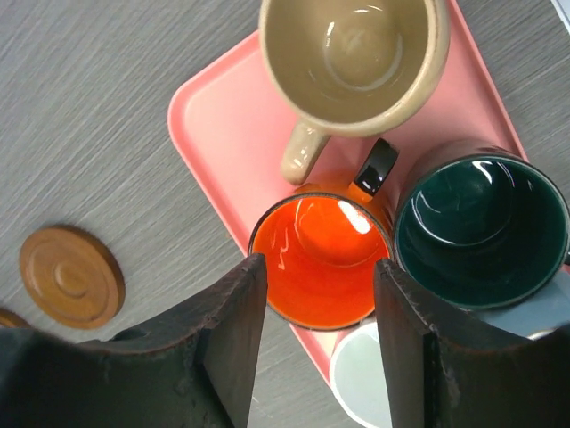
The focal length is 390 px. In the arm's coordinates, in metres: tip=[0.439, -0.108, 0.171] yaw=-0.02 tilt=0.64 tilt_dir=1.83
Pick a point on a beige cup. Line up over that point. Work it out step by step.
Beige cup: pixel (354, 51)
Spot straight below the gripper: (363, 191)
Gap right in the picture ~ -0.006 m
Gap up in the picture ~ 0.097 m
Picture right, in the arm's axes = (cos(yaw), sin(yaw)) = (cos(-0.02), sin(-0.02)) = (1.000, -0.020)
Picture up, in the arm's axes = (-sin(yaw), cos(yaw)) = (0.020, 1.000)
Move = gap right * picture right + gap up * picture up = -0.006 * (1.000, -0.020) + 0.097 * (0.020, 1.000) = (-0.004, 0.097) m
Target = tip + move = (0.439, -0.108) + (-0.004, 0.097) = (0.435, -0.011) m
Length of the move = sqrt((-0.004)**2 + 0.097**2) = 0.097 m
Lined up already (within 0.02 m)? 0.097 >= 0.02, so no
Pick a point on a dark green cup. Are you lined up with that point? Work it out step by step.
Dark green cup: pixel (487, 234)
Spot straight below the gripper: (363, 191)
Gap right in the picture ~ 0.091 m
Gap up in the picture ~ -0.026 m
Picture right, in the arm's axes = (cos(yaw), sin(yaw)) = (cos(-0.02), sin(-0.02)) = (1.000, -0.020)
Picture up, in the arm's axes = (-sin(yaw), cos(yaw)) = (0.020, 1.000)
Move = gap right * picture right + gap up * picture up = 0.091 * (1.000, -0.020) + (-0.026) * (0.020, 1.000) = (0.090, -0.028) m
Target = tip + move = (0.439, -0.108) + (0.090, -0.028) = (0.529, -0.136) m
Length of the move = sqrt(0.090**2 + (-0.028)**2) = 0.094 m
Lined up (within 0.02 m)? 0.094 >= 0.02, so no
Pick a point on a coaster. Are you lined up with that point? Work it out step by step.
Coaster: pixel (72, 278)
Spot straight below the gripper: (363, 191)
Gap right in the picture ~ -0.283 m
Gap up in the picture ~ -0.097 m
Picture right, in the arm's axes = (cos(yaw), sin(yaw)) = (cos(-0.02), sin(-0.02)) = (1.000, -0.020)
Picture up, in the arm's axes = (-sin(yaw), cos(yaw)) = (0.020, 1.000)
Move = gap right * picture right + gap up * picture up = -0.283 * (1.000, -0.020) + (-0.097) * (0.020, 1.000) = (-0.285, -0.091) m
Target = tip + move = (0.439, -0.108) + (-0.285, -0.091) = (0.154, -0.199) m
Length of the move = sqrt((-0.285)**2 + (-0.091)**2) = 0.299 m
Lined up (within 0.02 m)? 0.299 >= 0.02, so no
